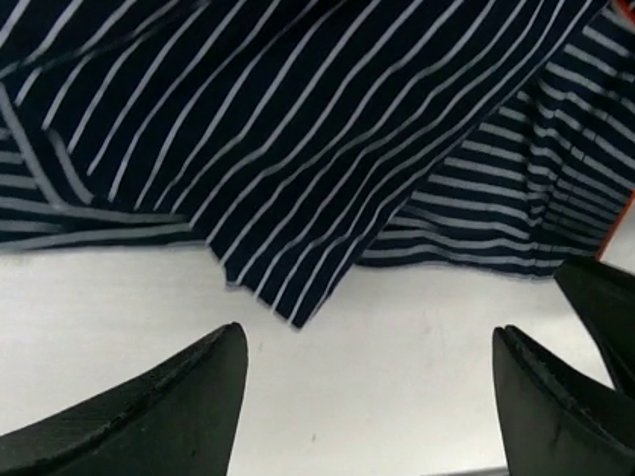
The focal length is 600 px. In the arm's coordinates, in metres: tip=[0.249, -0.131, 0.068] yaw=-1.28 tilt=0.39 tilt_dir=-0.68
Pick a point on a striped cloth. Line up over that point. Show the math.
Striped cloth: at (311, 87)
Spot straight below the gripper: (338, 255)
Offset right in the picture: about -0.003 m
Offset up in the picture: about 0.051 m
Picture right, in the arm's axes = (cos(yaw), sin(yaw)) = (cos(-1.28), sin(-1.28)) = (0.287, -0.958)
Picture up, in the arm's axes = (-sin(yaw), cos(yaw)) = (0.958, 0.287)
Move = offset right * picture right + offset up * picture up = -0.003 * (0.287, -0.958) + 0.051 * (0.958, 0.287) = (0.048, 0.018) m
Target = tip + move = (0.249, -0.131) + (0.048, 0.018) = (0.297, -0.113) m
Distance to move = sqrt(0.048^2 + 0.018^2) = 0.051 m
Already lined up (within 0.02 m)? 0.051 >= 0.02, so no
